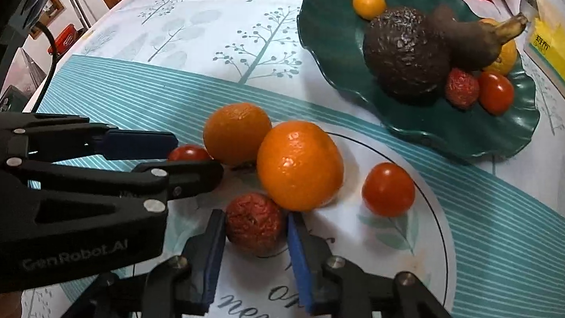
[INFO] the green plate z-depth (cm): 19.7
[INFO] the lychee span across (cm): 3.2
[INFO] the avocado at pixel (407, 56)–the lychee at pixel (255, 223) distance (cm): 12.1
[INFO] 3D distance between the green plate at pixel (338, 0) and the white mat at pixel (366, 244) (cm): 22.0
